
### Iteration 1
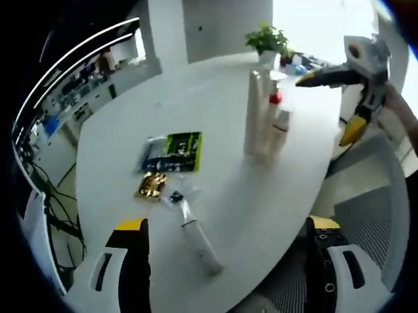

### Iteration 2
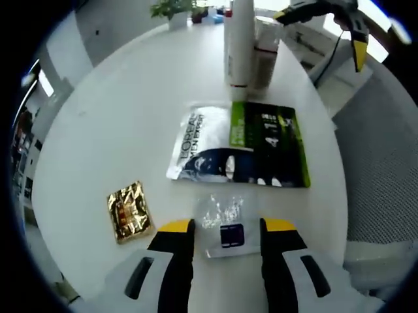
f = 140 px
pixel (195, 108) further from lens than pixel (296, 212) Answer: Yes.
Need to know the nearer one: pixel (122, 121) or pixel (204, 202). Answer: Pixel (204, 202).
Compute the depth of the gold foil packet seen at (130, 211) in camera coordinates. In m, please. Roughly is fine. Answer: About 0.12 m.
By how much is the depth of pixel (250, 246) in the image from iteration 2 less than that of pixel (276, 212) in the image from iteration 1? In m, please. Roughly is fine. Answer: 0.10 m.
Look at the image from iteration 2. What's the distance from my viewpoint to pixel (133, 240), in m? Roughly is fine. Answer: About 0.11 m.
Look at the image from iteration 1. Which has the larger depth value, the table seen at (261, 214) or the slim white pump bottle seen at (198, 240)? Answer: The table.
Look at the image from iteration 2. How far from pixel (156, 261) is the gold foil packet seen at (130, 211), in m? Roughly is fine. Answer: About 0.10 m.
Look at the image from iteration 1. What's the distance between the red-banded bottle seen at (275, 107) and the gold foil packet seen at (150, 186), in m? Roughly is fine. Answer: About 0.28 m.
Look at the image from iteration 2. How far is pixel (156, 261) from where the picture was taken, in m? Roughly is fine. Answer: About 0.05 m.
